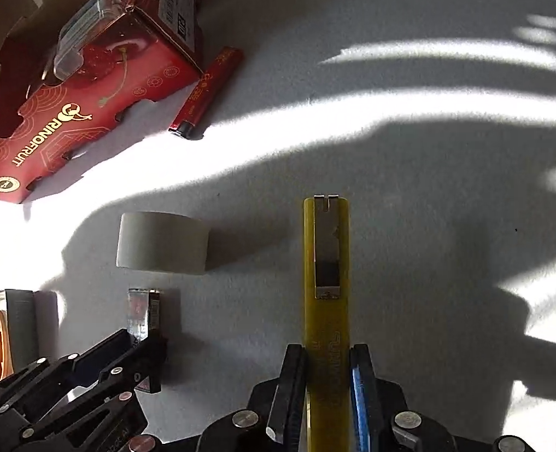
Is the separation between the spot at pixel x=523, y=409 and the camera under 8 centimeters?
nope
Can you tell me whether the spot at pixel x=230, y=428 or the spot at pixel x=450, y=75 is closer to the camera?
the spot at pixel x=230, y=428
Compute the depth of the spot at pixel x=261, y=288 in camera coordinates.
21.8 centimeters
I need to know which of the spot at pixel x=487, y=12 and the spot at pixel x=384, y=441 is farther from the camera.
the spot at pixel x=487, y=12
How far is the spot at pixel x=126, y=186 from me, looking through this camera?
28.5 centimeters
